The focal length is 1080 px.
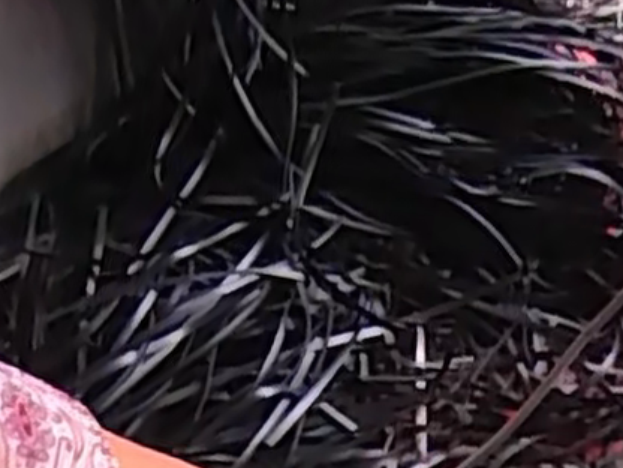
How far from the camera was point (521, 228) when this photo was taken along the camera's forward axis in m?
1.16

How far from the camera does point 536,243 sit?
3.834 feet

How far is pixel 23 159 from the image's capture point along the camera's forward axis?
4.507 ft

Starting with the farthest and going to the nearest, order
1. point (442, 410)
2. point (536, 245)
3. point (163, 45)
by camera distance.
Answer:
point (163, 45) > point (536, 245) > point (442, 410)

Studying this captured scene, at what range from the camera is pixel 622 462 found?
98.1cm

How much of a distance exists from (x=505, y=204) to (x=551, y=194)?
0.05 meters

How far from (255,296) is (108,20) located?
483mm

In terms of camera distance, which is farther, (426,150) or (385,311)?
(426,150)

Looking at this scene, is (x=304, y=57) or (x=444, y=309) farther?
(x=304, y=57)

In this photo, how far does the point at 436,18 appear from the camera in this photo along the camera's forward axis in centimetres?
137.5

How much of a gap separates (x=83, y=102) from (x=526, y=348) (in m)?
0.67

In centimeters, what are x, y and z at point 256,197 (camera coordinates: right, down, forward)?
(-6.0, -4.1, 119.8)

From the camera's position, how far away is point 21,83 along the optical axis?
1336mm

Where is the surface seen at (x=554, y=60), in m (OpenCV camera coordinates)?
(0.295, -0.210, 1.294)

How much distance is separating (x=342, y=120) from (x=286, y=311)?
277mm

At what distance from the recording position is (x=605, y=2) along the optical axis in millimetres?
1576

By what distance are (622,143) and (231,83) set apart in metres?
0.46

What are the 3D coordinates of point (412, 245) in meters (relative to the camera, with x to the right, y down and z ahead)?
(0.111, 0.012, 1.172)

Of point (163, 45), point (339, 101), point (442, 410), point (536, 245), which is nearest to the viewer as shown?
point (442, 410)

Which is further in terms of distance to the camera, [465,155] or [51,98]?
[51,98]

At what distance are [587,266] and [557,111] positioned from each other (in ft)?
0.69

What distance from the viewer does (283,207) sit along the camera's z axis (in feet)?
3.92

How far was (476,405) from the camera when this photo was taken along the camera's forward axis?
41.30 inches
